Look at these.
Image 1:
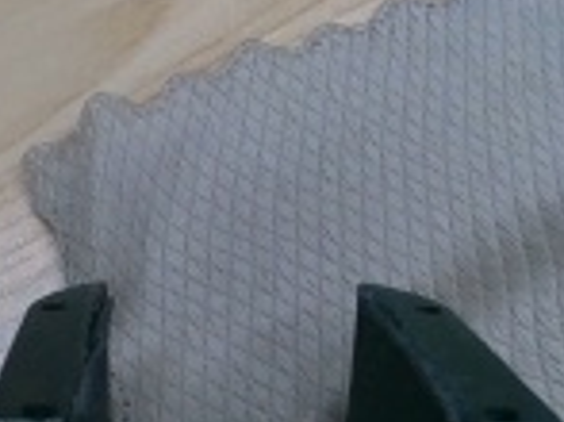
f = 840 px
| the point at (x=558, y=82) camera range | 146 mm |
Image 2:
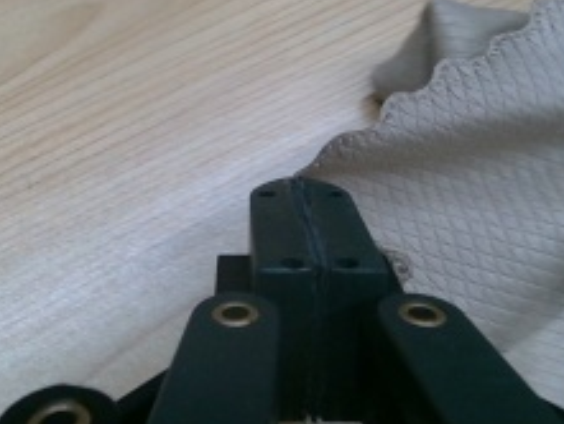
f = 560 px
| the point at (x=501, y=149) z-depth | 121 mm |
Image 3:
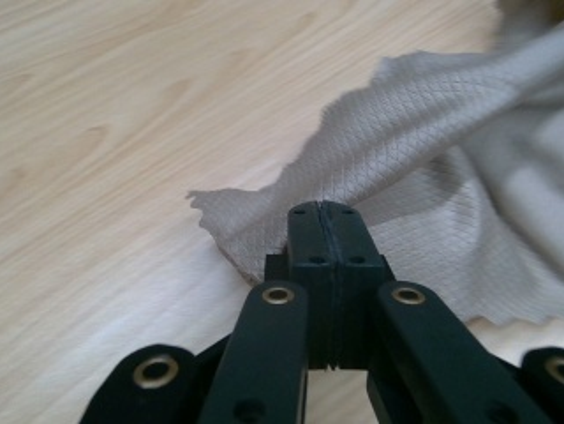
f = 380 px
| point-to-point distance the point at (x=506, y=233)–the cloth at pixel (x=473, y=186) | 29 mm |
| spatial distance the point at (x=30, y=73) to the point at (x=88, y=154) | 75 mm |
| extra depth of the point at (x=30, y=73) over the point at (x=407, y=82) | 90 mm |
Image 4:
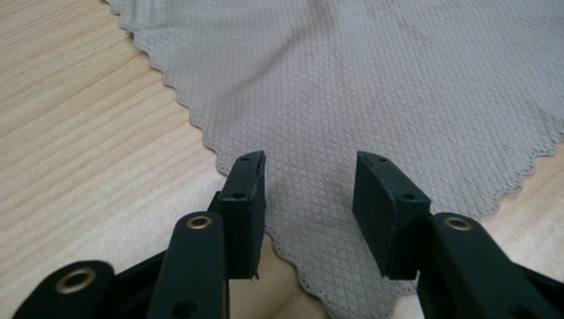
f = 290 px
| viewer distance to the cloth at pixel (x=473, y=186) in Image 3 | 129 mm |
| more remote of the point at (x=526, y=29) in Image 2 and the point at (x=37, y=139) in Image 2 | the point at (x=37, y=139) in Image 2 |
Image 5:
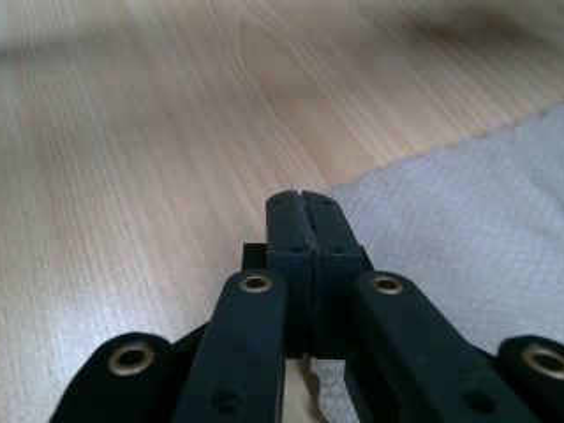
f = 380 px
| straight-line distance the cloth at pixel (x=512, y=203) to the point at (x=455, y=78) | 64 mm |
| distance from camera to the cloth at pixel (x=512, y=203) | 138 mm |
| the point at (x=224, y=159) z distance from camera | 140 mm |
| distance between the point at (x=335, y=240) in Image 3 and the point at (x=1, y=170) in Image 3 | 179 mm |
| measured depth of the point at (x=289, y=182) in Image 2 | 116 mm |
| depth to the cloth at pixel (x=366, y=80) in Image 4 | 136 mm |
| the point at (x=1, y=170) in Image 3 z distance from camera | 184 mm |
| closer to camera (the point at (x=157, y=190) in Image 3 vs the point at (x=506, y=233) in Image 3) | the point at (x=506, y=233) in Image 3 |
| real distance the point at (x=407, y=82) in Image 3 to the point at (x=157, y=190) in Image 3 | 114 mm |
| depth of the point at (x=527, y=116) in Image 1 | 141 mm |
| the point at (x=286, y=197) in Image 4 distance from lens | 113 mm |
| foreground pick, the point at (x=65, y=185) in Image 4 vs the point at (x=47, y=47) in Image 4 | the point at (x=65, y=185) in Image 4 |
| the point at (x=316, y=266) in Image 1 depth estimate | 124 mm |
